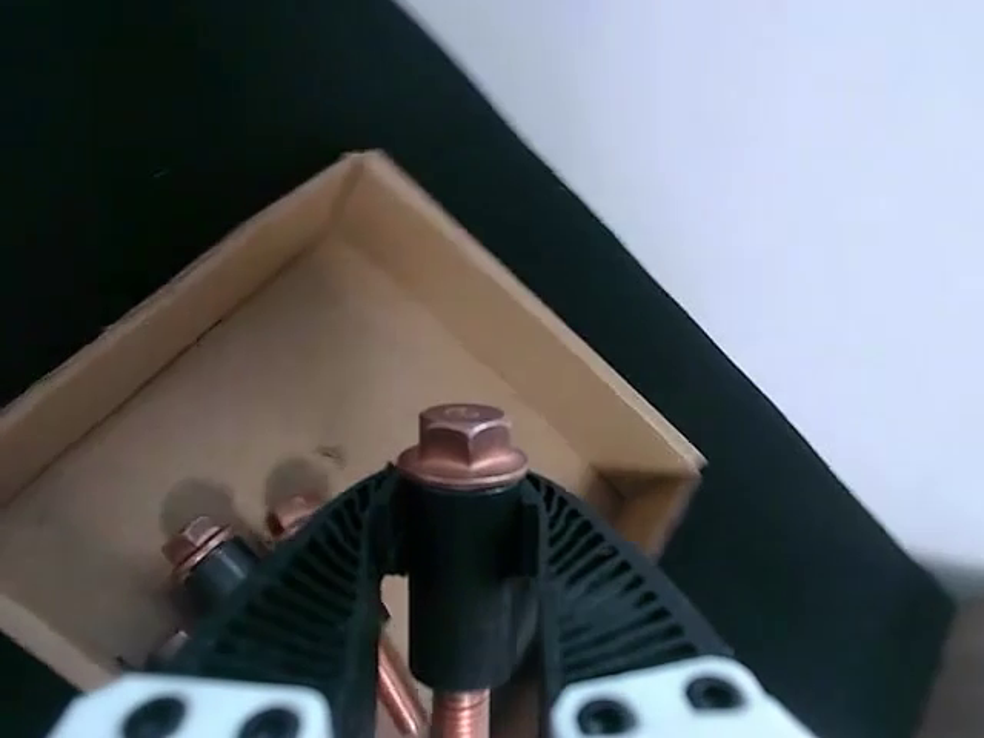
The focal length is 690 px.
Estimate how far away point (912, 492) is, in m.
0.325
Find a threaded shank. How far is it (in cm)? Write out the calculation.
Location: (462, 717)
Edges: (432, 713), (489, 713)
Size in pixels = 489 − 432 = 57 px
Actual size ≈ 1.0 cm
Distance from the camera = focal length × actual size / size in pixels = 690 × 1.0 / 57 = 12.1 cm
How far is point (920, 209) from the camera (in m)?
0.250
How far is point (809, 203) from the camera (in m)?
0.268
